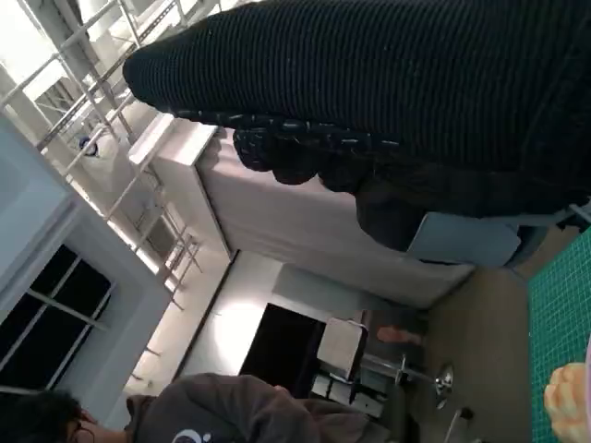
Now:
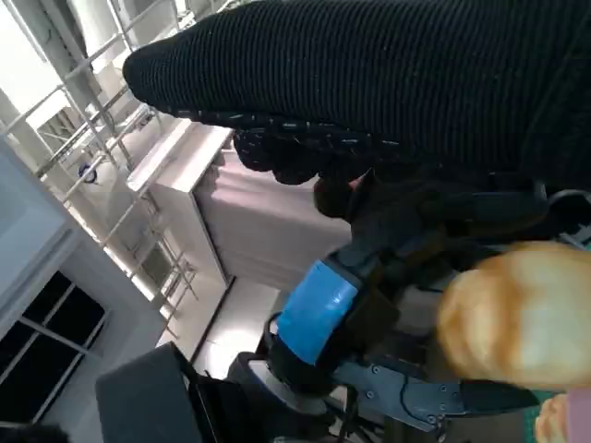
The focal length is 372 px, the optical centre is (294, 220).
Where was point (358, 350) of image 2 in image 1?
moved
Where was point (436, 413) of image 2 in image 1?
moved
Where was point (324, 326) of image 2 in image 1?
moved
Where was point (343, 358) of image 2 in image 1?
moved
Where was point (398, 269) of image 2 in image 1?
moved
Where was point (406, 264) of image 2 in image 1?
moved
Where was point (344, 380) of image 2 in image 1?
moved
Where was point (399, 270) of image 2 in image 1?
moved
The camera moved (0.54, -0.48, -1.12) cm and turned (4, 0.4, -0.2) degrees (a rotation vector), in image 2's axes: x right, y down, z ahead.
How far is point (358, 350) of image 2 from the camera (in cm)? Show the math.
In image 1: it moved, so can't triangulate
Estimated depth ≈ 18.0 cm
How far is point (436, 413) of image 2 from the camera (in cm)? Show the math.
In image 1: it moved, so can't triangulate
Estimated depth ≈ 17.4 cm
